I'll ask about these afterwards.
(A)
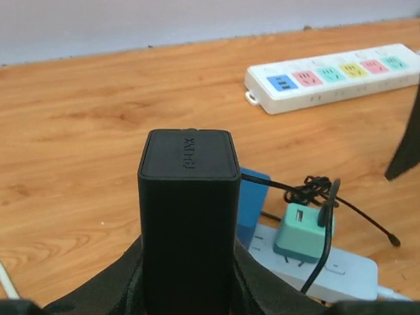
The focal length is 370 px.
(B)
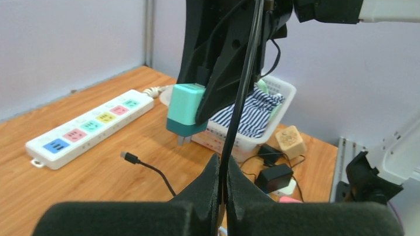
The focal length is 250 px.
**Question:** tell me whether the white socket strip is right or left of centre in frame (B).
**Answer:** left

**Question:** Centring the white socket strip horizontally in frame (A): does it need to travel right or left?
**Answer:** left

